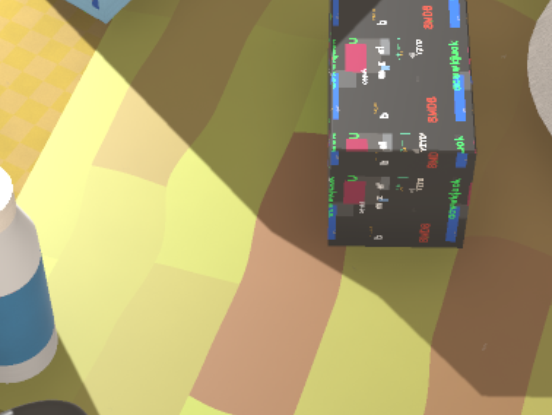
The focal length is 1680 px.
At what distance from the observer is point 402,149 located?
2.436ft

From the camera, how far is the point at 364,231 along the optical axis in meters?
0.791

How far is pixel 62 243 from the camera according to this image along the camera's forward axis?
0.803m

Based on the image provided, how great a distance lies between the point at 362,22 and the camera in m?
0.788

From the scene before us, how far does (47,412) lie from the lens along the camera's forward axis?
2.214 ft

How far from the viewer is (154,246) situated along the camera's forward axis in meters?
0.802

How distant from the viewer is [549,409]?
748 mm

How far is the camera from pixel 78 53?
878mm

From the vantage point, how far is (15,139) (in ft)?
2.768
